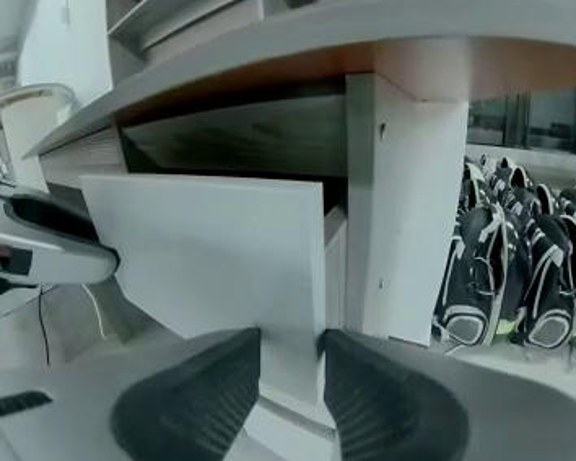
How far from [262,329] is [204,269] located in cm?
4.1

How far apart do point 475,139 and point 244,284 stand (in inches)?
128.80

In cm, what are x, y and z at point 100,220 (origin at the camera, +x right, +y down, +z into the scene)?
(-14.0, -0.5, 15.9)

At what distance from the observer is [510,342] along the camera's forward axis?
1.940 feet

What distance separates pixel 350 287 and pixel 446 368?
6.9cm

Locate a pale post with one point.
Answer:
(415, 207)

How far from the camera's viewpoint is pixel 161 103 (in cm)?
11.0

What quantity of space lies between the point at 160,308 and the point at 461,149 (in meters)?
0.498

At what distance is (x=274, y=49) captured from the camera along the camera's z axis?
53 millimetres

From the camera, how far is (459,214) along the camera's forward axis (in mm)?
830

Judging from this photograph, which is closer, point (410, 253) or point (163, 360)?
point (163, 360)

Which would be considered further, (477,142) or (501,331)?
(477,142)

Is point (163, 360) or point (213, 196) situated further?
point (213, 196)

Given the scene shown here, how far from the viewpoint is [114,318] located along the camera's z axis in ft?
2.446

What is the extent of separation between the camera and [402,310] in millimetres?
588

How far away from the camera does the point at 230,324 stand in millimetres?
128

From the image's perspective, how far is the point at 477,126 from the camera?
87.78 inches

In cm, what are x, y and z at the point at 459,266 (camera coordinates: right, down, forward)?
(46.8, 10.5, 58.9)
